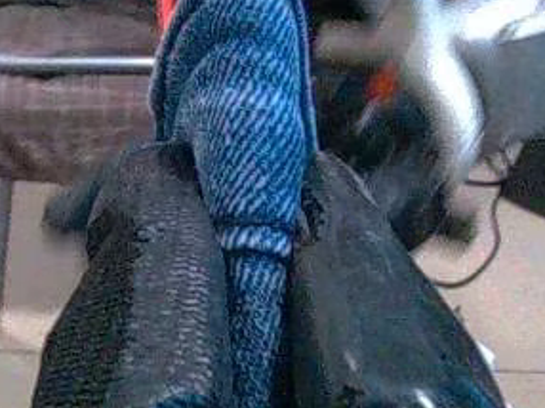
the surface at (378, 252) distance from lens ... 0.08m
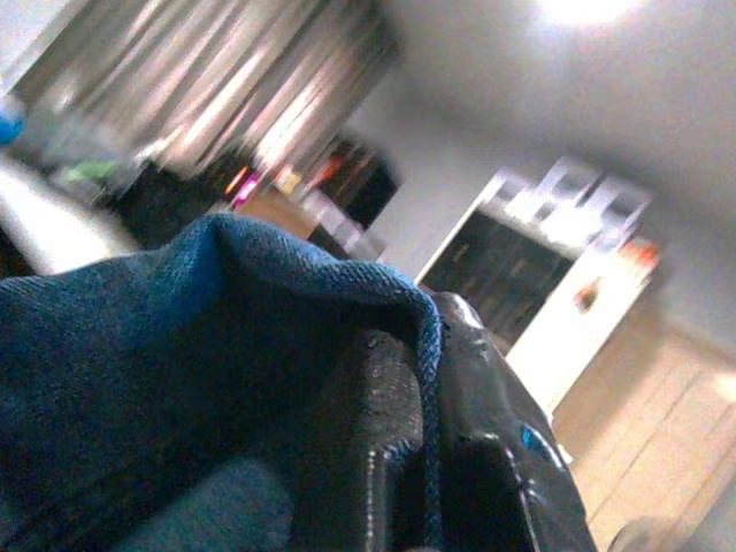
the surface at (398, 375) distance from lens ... 0.06m
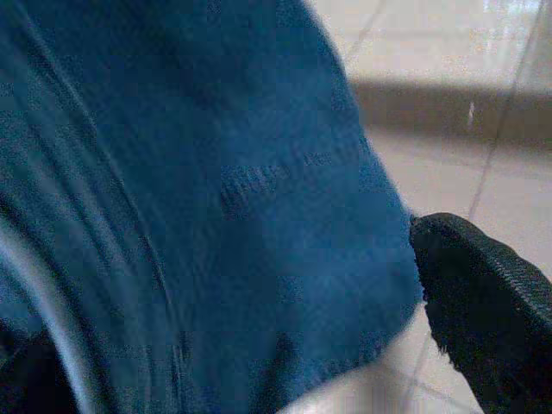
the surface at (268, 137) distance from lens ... 0.13m
